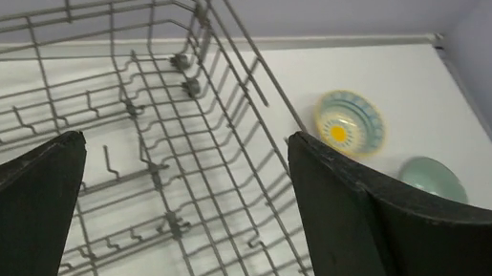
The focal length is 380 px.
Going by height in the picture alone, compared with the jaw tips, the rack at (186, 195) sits lower.
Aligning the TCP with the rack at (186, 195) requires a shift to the left.
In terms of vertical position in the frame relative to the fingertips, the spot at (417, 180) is further down.
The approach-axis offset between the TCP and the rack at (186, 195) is 0.138 metres.
